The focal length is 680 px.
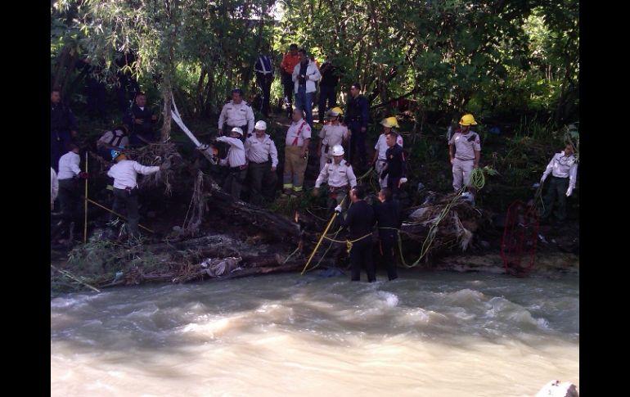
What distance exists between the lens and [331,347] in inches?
337

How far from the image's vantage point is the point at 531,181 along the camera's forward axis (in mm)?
14180

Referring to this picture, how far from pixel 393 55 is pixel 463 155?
261 cm

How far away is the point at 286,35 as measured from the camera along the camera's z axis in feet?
53.1

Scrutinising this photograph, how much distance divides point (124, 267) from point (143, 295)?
1.09 metres

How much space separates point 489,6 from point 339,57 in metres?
3.44

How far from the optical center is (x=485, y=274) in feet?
40.8

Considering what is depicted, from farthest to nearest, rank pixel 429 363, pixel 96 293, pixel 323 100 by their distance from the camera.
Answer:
pixel 323 100 > pixel 96 293 > pixel 429 363

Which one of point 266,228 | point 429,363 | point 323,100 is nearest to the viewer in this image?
point 429,363

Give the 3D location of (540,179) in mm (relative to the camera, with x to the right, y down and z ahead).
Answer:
(4639, -387, 14047)

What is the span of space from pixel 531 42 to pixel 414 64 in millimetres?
4223

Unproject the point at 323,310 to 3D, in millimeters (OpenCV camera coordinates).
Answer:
(128, 1665, 10141)

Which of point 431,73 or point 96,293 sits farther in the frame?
point 431,73

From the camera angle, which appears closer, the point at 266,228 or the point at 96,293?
the point at 96,293

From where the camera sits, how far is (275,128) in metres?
15.7

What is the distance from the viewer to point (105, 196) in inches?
546

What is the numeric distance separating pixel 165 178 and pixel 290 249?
273 centimetres

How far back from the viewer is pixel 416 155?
49.8 feet

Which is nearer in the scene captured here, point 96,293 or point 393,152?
point 96,293

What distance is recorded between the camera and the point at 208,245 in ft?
40.9

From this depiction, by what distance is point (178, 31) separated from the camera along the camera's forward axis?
12211 millimetres

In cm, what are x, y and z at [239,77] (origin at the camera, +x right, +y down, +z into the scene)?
(-174, -279, 1573)

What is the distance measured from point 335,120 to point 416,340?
19.8 ft
